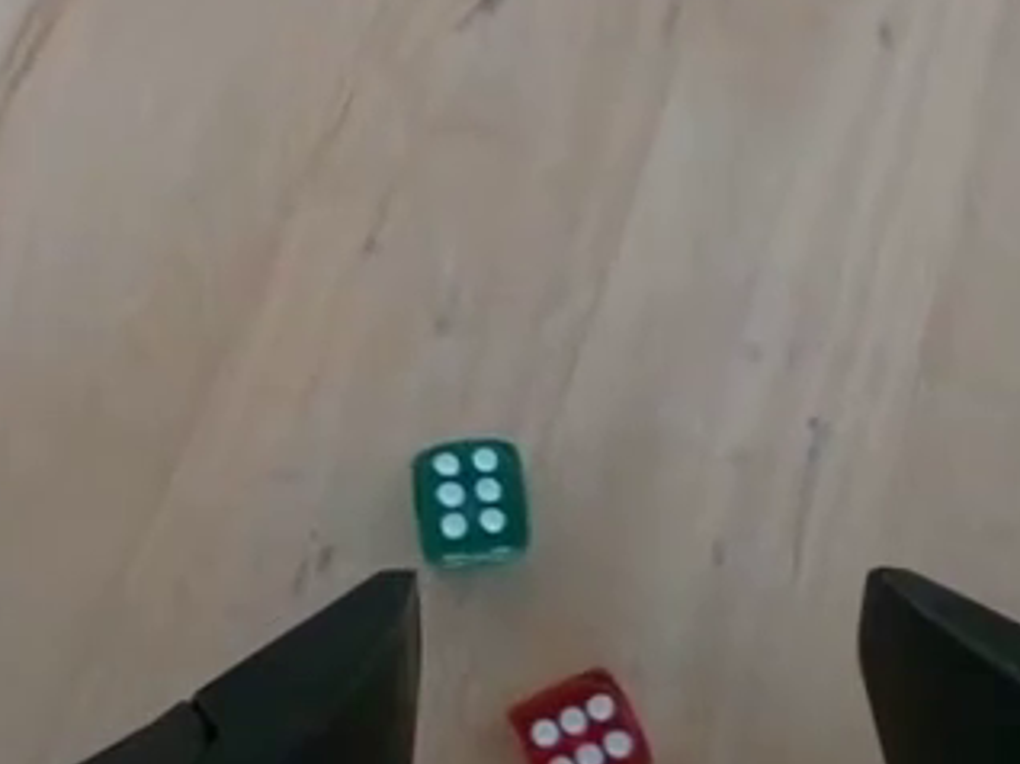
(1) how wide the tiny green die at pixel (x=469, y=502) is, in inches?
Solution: 0.5
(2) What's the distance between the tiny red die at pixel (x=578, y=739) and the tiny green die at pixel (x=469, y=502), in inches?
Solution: 1.2
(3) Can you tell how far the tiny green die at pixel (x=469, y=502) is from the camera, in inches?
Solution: 5.1
